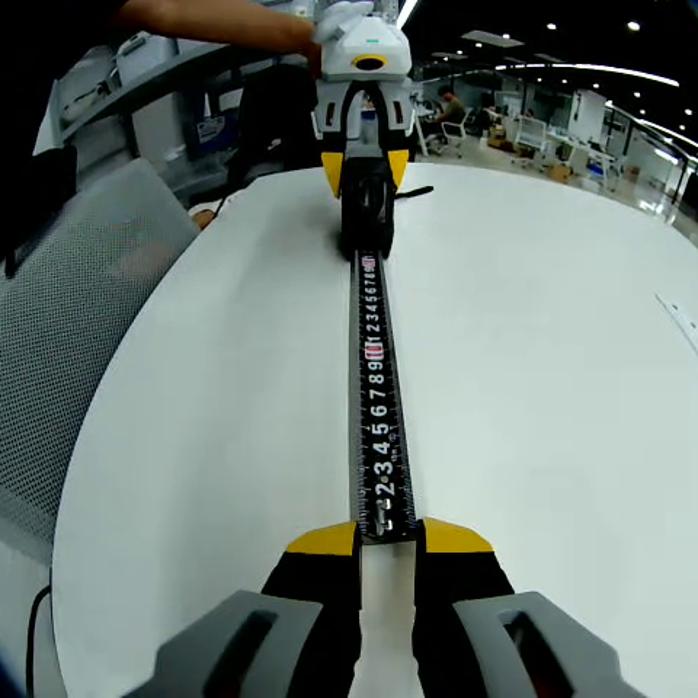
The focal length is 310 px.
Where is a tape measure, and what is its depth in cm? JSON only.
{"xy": [384, 483], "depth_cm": 12.6}
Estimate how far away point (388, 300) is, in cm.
22.6
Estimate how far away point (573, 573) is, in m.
0.109
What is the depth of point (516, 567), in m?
0.114
